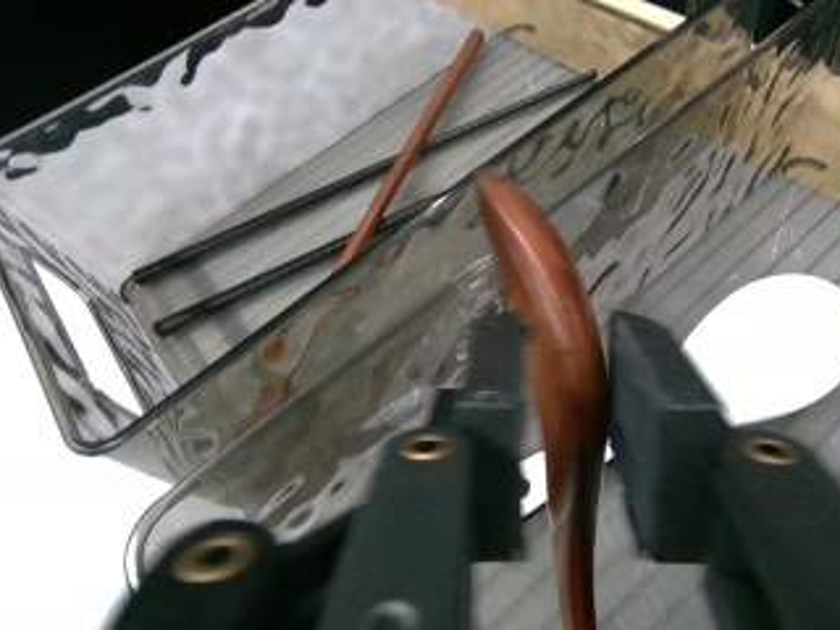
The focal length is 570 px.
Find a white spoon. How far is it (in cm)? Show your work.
Position in the image: (773, 347)
Edges: (748, 285), (808, 405)
Span in the image = √((808 - 748)² + (405 - 285)²) = 134 px
Physical span ≈ 4.1 cm
Depth = focal length × physical span / span in the image = 570 × 4.1 / 134 = 17.4 cm
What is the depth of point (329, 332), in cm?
15.2
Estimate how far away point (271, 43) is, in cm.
25.0
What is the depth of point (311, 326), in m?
0.146
